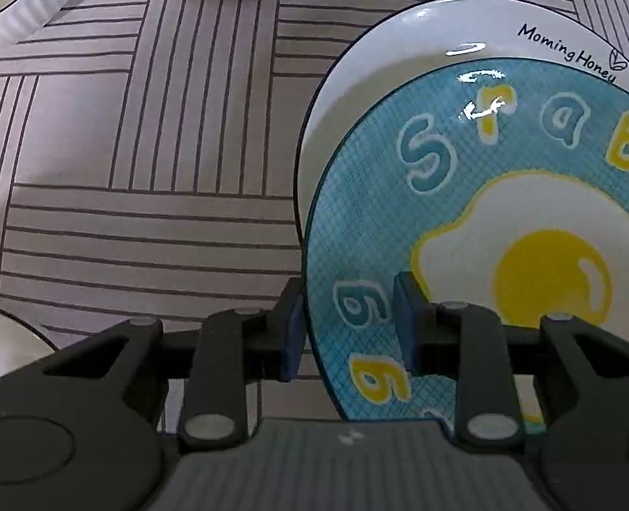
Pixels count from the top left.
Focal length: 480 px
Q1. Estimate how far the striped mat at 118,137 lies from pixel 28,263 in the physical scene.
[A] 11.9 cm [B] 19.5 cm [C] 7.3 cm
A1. [C] 7.3 cm

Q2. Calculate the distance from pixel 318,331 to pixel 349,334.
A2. 1.3 cm

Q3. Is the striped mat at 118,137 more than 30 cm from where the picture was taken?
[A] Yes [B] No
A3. [B] No

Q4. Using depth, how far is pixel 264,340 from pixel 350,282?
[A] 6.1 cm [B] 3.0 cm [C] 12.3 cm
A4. [A] 6.1 cm

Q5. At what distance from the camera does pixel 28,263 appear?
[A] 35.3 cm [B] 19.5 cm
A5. [B] 19.5 cm

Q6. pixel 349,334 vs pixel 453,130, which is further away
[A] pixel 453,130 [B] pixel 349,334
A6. [A] pixel 453,130

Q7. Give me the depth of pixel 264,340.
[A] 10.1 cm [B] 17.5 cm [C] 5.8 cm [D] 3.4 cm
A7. [A] 10.1 cm

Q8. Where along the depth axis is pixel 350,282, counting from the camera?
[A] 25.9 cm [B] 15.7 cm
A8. [B] 15.7 cm

